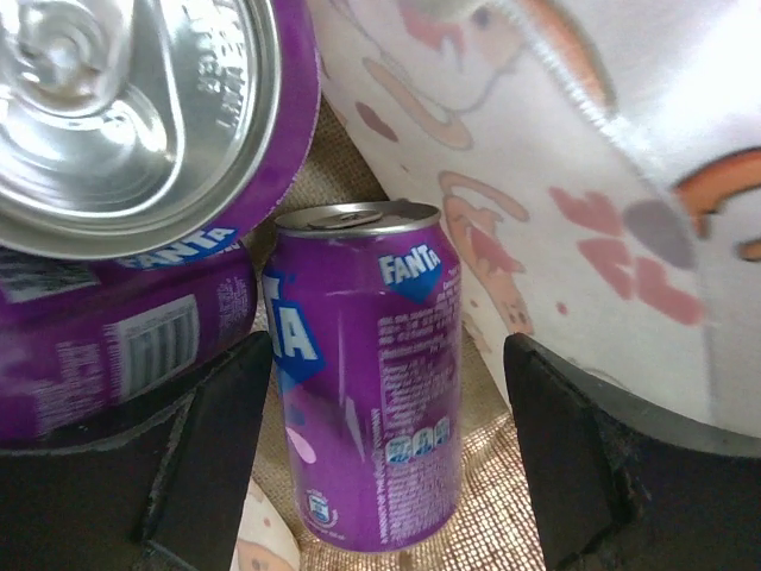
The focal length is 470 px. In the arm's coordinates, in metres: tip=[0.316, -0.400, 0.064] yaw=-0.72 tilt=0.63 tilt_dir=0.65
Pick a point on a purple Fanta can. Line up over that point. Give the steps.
Purple Fanta can: at (370, 394)
Spot straight below the gripper: (389, 345)
Offset right in the picture: about -0.009 m
Offset up in the picture: about -0.005 m
Picture right, in the arm's axes = (cos(yaw), sin(yaw)) = (cos(-0.72), sin(-0.72)) = (0.752, -0.659)
Picture up, in the arm's axes = (-sin(yaw), cos(yaw)) = (0.659, 0.752)
Move = offset right * picture right + offset up * picture up = -0.009 * (0.752, -0.659) + (-0.005) * (0.659, 0.752) = (-0.010, 0.002) m
New position = tip + move = (0.316, -0.400) + (-0.010, 0.002) = (0.306, -0.398) m
Length of the move = sqrt((-0.010)^2 + 0.002^2) = 0.010 m
Lined up before moving (within 0.02 m)? 0.010 < 0.02, so yes
